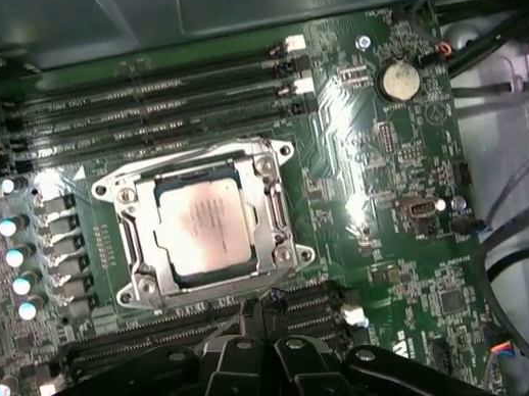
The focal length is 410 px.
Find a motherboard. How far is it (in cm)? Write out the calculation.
Location: (106, 204)
Endpoints: (192, 42), (200, 344)
Size in pixels = √((200 - 192)² + (344 - 42)²) = 302 px
Real size ≈ 15.3 cm
Depth = focal length · real size / size in pixels = 410 · 15.3 / 302 = 20.8 cm
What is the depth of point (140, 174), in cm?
20.2
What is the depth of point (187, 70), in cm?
20.3
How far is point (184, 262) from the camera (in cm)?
20.0
